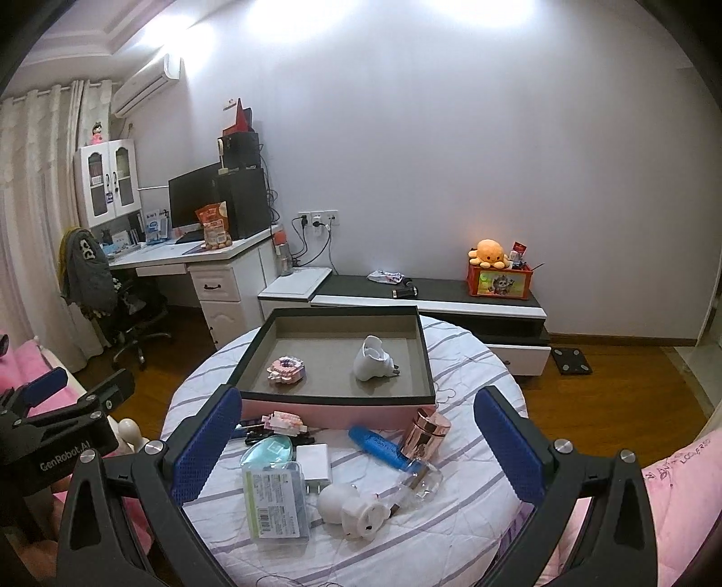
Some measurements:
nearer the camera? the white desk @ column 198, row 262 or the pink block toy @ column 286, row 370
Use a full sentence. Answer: Measured from the camera, the closer of the white desk @ column 198, row 262 and the pink block toy @ column 286, row 370 is the pink block toy.
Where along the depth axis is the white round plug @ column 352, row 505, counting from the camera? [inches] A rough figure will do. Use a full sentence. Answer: The white round plug @ column 352, row 505 is at a depth of 8 inches.
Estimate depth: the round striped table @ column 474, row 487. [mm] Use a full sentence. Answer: The distance between the lens and the round striped table @ column 474, row 487 is 243 millimeters.
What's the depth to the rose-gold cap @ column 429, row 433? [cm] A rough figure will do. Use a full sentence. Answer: The estimated depth of the rose-gold cap @ column 429, row 433 from the camera is 27 centimeters.
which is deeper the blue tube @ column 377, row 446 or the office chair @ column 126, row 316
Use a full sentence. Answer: Ranking the blue tube @ column 377, row 446 and the office chair @ column 126, row 316 by depth, the farther comes out as the office chair.
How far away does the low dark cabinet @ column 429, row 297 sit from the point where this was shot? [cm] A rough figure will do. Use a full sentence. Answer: The low dark cabinet @ column 429, row 297 lies at roughly 133 centimeters from the camera.
